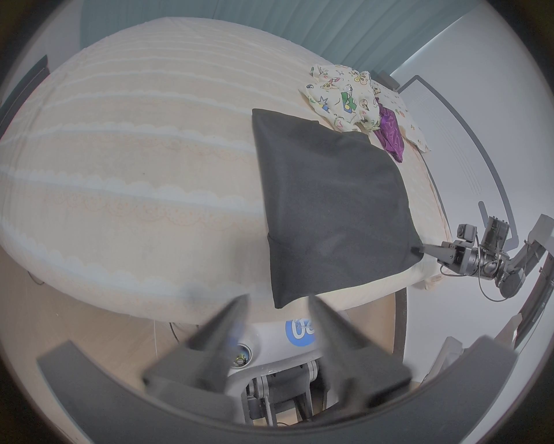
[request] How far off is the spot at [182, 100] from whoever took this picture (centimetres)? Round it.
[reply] Around 15 centimetres
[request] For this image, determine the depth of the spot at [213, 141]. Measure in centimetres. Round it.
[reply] Around 15 centimetres
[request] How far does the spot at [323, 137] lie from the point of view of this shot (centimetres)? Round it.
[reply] Around 19 centimetres
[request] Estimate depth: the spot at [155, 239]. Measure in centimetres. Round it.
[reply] Around 10 centimetres
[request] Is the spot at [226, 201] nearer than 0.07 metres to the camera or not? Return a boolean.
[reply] False
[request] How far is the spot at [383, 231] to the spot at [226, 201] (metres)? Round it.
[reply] Around 0.22 metres
